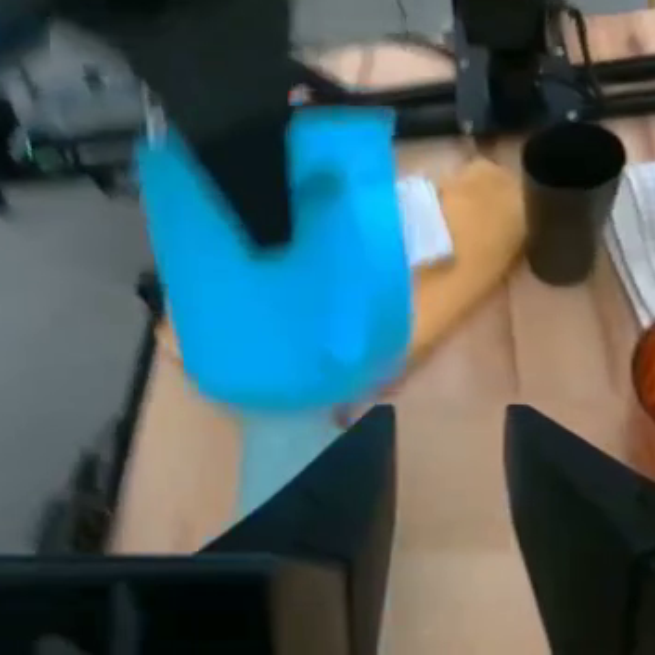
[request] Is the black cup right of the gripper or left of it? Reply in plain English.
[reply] For the black cup, it's right.
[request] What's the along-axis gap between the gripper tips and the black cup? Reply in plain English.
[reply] 34.0 centimetres in the pointing direction.
